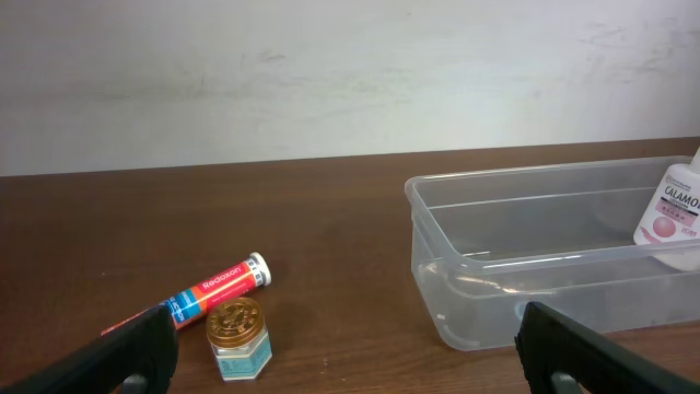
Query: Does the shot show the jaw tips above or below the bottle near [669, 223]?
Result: Below
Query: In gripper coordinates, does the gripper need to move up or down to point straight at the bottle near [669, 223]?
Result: Down
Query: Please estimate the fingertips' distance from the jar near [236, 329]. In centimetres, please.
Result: 17.8 cm
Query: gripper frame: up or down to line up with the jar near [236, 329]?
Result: Down
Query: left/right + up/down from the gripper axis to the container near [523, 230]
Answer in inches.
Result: 7.2 in to the right; 4.9 in down
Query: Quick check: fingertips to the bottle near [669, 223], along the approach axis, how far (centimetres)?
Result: 22.4 cm
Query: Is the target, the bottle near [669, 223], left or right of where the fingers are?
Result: Right
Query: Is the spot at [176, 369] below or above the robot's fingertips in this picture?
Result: Below
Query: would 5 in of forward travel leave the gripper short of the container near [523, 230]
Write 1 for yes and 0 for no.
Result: 1
